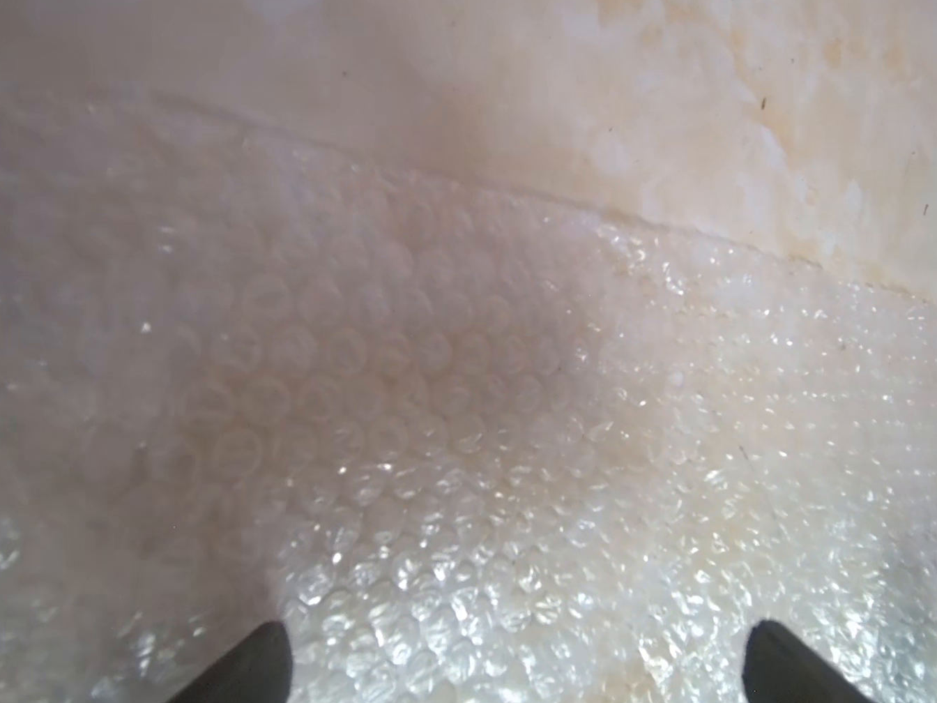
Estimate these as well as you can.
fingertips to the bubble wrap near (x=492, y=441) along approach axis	44 millimeters
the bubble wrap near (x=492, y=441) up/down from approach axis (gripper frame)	up 18 millimeters
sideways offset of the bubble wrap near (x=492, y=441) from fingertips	left 6 millimeters
